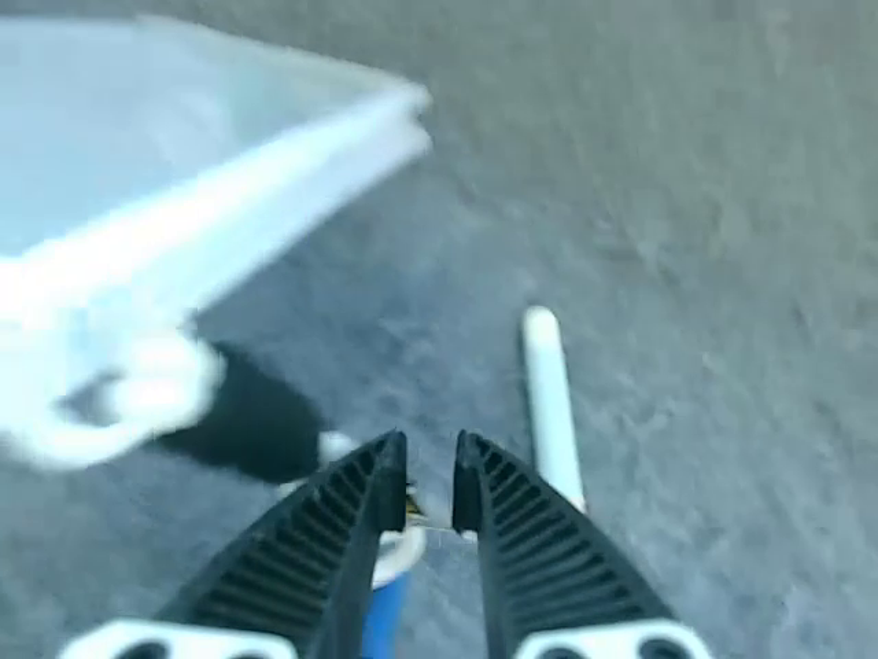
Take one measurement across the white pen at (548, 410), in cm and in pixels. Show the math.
Actual size ≈ 1.4 cm
Opposite edges: (528, 413), (570, 408)
Size in the image = √((570 − 528)² + (413 − 408)²) = 42 px
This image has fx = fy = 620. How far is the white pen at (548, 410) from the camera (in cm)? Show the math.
Distance from the camera = focal length × actual size ÷ size in the image = 620 × 1.4 ÷ 42 = 20.7 cm
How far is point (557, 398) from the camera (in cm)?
19.9
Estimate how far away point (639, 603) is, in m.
0.081
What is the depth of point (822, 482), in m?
0.197
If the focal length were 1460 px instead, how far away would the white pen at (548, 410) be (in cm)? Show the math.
Distance from the camera = focal length × actual size ÷ size in the image = 1460 × 1.4 ÷ 42 = 48.7 cm
